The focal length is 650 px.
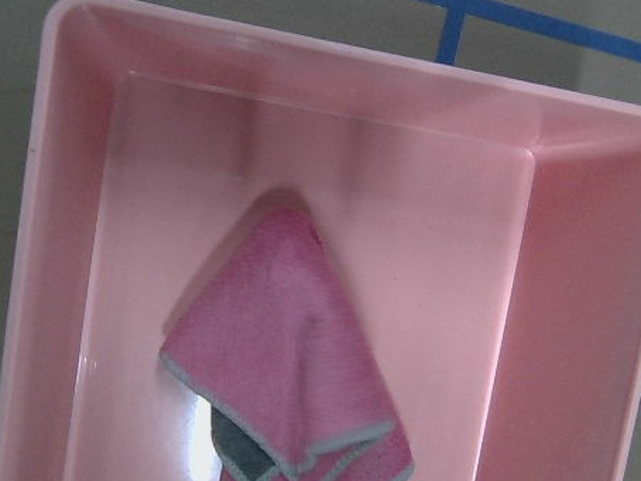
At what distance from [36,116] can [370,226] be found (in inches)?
7.06

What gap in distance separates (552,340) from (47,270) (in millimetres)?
235

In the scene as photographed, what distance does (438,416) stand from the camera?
0.36 meters

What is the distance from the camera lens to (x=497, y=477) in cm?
35.2

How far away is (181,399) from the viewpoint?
0.34 metres

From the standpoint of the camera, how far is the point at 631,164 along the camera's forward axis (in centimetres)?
28.8

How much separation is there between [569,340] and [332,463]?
130 millimetres

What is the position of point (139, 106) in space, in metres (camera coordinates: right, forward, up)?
(-0.088, 0.316, 0.065)

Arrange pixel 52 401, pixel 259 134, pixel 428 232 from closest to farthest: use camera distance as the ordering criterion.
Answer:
pixel 52 401
pixel 259 134
pixel 428 232

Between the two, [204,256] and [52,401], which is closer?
[52,401]

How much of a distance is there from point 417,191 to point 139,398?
180mm

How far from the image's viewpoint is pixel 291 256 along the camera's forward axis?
0.31 meters

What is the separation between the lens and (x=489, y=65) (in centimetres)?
35.0

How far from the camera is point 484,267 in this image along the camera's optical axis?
0.36 meters

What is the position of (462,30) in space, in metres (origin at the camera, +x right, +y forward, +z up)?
(0.074, 0.346, 0.110)

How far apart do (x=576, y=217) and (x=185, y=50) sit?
0.651 feet

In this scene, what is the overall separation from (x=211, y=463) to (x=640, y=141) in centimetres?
25.8

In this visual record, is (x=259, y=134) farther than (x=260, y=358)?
Yes

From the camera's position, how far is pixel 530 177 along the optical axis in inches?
14.06

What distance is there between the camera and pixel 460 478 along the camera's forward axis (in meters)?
0.37

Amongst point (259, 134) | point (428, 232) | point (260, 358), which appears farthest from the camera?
point (428, 232)

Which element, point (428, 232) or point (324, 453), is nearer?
point (324, 453)

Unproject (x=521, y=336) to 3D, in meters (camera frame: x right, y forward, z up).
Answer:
(0.107, 0.349, -0.051)
